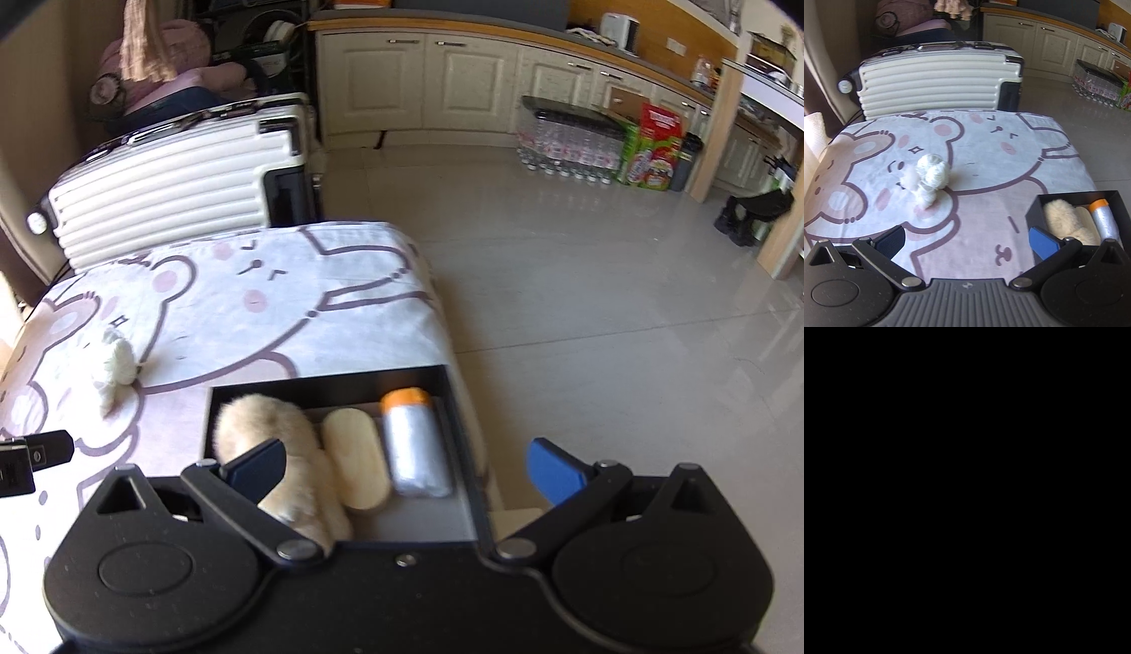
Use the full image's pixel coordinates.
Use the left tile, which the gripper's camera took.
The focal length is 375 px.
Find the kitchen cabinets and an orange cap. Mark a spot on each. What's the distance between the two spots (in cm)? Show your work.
Kitchen cabinets: at (452, 85), depth ≈ 110.2 cm
Orange cap: at (405, 397), depth ≈ 31.3 cm
Offset across the image ≈ 100.5 cm
Depth offset = 110.2 - 31.3 = 78.9 cm
Total distance = √(offset across the image² + depth offset²) = √(100.5² + 78.9²) = 127.8 cm
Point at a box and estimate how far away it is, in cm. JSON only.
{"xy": [327, 390], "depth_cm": 30.4}
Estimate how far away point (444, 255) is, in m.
0.81
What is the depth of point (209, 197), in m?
0.48
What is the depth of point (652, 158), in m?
1.13
